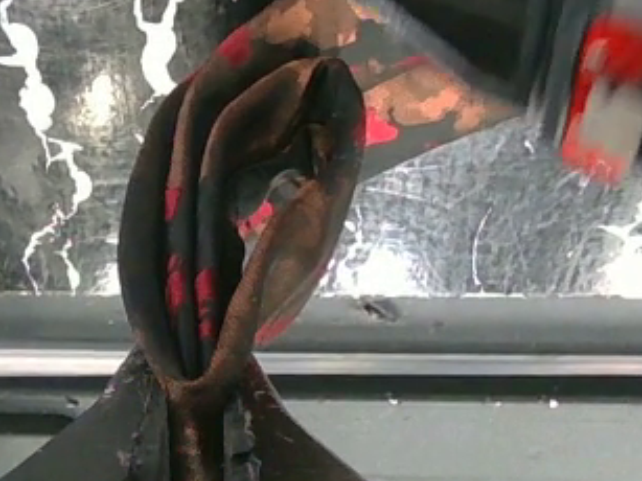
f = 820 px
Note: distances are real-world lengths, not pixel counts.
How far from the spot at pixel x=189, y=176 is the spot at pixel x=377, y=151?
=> Somewhere around 60 millimeters.
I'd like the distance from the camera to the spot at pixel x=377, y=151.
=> Roughly 187 millimeters from the viewpoint.
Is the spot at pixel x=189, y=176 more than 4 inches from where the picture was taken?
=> Yes.
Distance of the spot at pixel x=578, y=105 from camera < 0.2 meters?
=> Yes.
